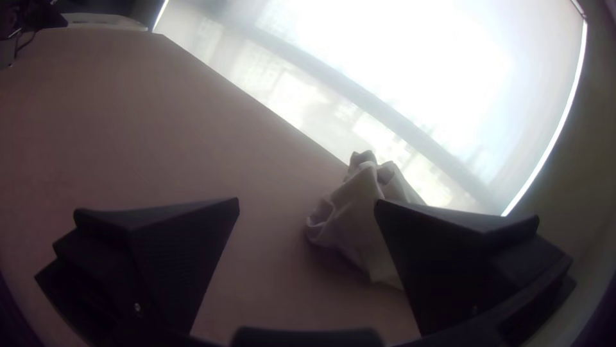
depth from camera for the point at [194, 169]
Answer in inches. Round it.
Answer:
10 inches.
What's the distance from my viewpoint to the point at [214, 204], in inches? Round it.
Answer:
3 inches.
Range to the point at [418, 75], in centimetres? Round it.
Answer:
59 centimetres.
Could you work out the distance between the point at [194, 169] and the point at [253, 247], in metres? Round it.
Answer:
0.13 metres.
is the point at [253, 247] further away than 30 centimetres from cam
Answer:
No.
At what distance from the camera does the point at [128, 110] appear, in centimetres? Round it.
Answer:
26 centimetres.
